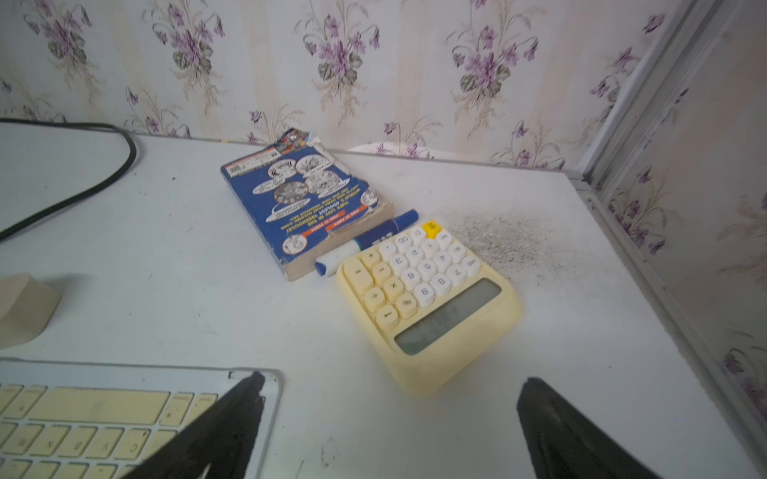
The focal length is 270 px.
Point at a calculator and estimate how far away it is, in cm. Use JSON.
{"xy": [432, 306], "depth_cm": 22.3}
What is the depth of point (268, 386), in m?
0.196
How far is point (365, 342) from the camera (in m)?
0.222
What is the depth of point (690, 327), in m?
0.286
